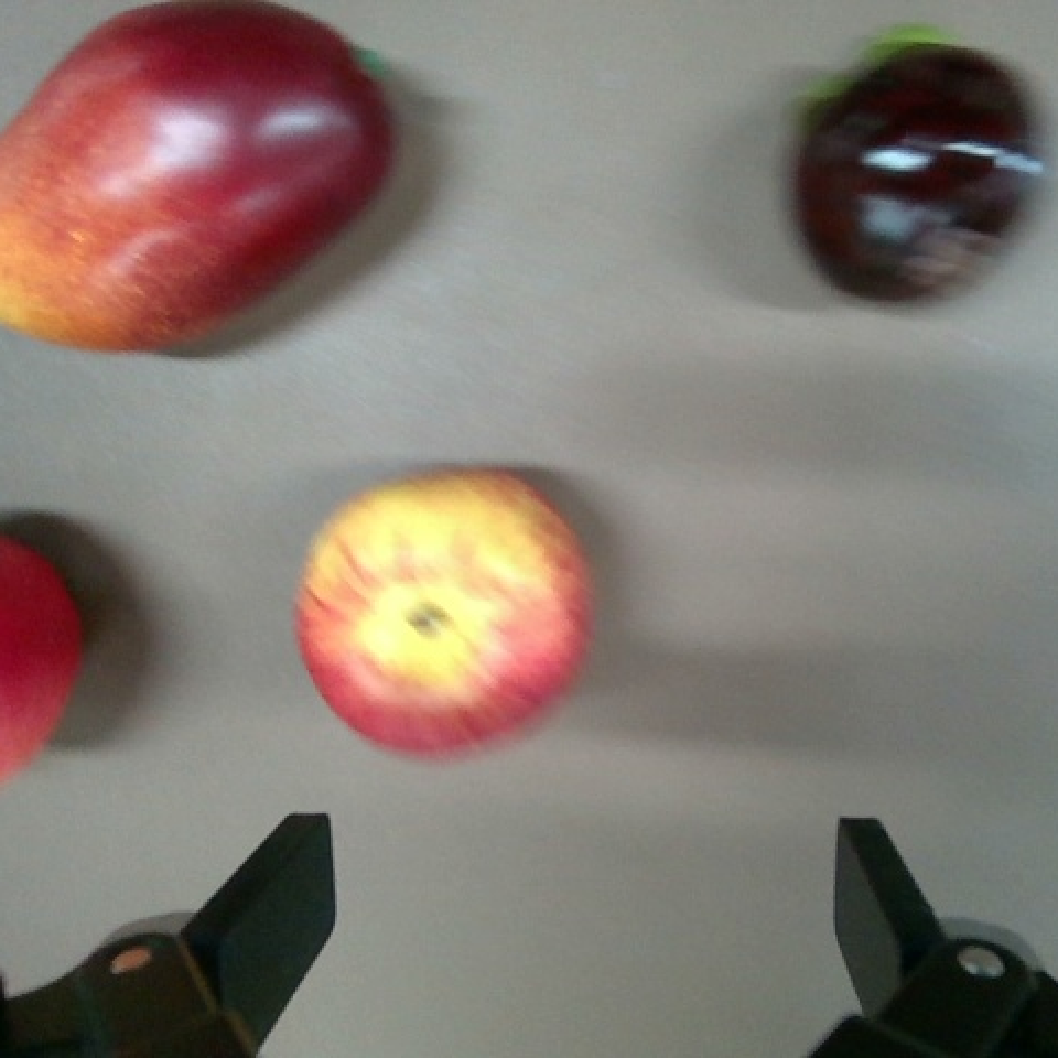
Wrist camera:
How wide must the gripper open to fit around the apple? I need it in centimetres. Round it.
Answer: 7
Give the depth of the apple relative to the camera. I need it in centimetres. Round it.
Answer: 20
